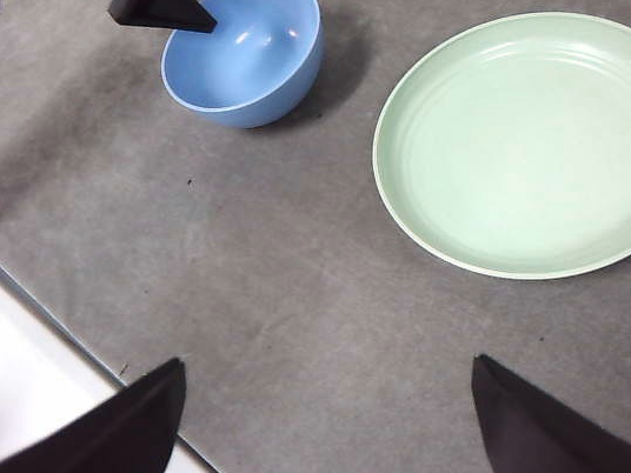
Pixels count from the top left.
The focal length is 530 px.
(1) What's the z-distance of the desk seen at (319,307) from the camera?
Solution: 360 mm.
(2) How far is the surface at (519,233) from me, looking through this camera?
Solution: 336 mm.
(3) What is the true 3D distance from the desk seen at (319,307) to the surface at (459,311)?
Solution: 93 mm.
